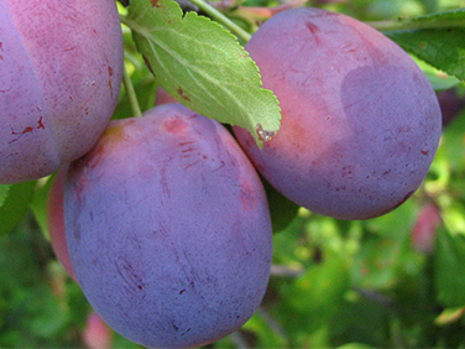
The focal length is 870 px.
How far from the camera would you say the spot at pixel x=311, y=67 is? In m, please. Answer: 0.167 metres
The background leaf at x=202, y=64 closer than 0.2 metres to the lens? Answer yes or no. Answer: yes
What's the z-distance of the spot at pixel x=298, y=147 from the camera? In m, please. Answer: 0.166 metres
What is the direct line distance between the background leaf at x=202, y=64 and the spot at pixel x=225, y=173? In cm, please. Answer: 2.2 centimetres
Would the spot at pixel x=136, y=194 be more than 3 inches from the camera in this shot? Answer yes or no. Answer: yes
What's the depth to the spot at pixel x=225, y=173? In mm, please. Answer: 166 millimetres
